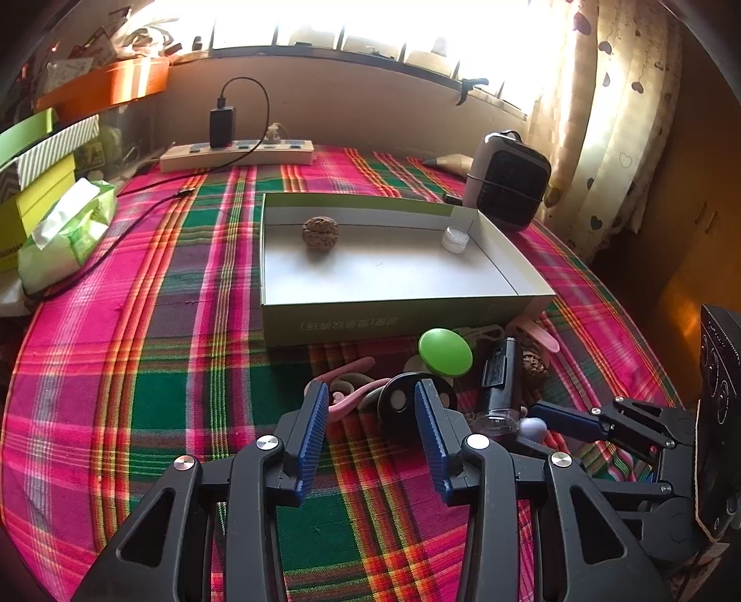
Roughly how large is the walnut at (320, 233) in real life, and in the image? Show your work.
Real size ≈ 2.8 cm
Edge pixels: (320, 216), (320, 250)
Apparent size = 250 − 216 = 34 px
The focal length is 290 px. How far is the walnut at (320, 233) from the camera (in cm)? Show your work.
Depth = focal length × real size / apparent size = 290 × 2.8 / 34 = 23.9 cm
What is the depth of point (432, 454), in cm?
8.2
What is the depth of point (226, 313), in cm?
17.5
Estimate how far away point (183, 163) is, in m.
0.323
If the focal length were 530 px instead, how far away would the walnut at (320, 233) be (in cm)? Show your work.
Depth = focal length × real size / apparent size = 530 × 2.8 / 34 = 43.6 cm
